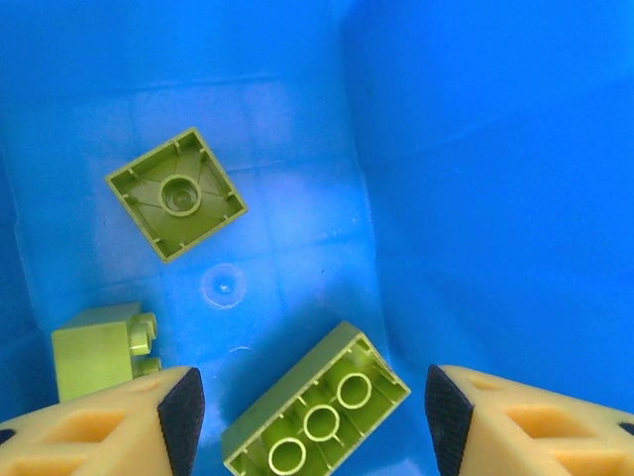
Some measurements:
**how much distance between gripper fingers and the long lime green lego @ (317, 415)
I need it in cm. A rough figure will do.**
About 5 cm straight-line.

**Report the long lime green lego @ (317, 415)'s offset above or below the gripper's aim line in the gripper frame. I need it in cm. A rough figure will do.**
You'd move 5 cm down.

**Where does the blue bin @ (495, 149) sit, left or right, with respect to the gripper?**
For the blue bin @ (495, 149), it's right.

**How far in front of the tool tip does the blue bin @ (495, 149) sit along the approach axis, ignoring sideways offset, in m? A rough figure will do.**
The blue bin @ (495, 149) is 0.03 m ahead.

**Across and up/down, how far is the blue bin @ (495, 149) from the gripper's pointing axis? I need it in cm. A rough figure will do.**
Move 5 cm right and 5 cm up.

